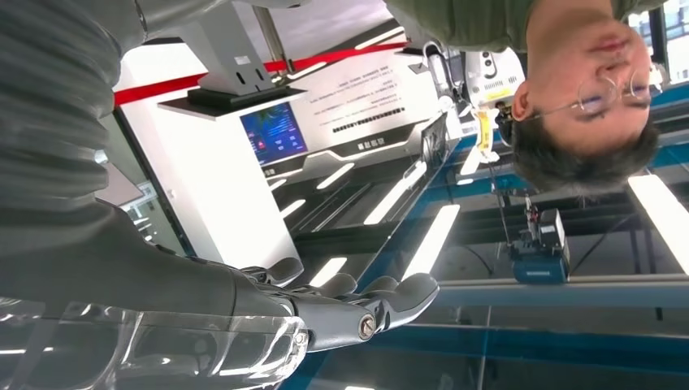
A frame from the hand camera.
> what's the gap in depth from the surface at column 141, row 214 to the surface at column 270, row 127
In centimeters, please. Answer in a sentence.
The extra depth of the surface at column 270, row 127 over the surface at column 141, row 214 is 333 centimetres.
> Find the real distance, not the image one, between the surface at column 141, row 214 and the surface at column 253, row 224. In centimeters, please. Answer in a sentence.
In the real scene, the surface at column 141, row 214 and the surface at column 253, row 224 are separated by 108 centimetres, point to point.
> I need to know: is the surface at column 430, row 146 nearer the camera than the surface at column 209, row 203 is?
no
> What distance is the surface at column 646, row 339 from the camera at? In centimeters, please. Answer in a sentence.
The surface at column 646, row 339 is at a depth of 162 centimetres.
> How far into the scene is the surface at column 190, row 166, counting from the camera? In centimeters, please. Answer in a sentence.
By my estimate, the surface at column 190, row 166 is 290 centimetres from the camera.
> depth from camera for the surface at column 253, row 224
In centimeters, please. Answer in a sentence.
Seen from the camera, the surface at column 253, row 224 lies at a depth of 334 centimetres.
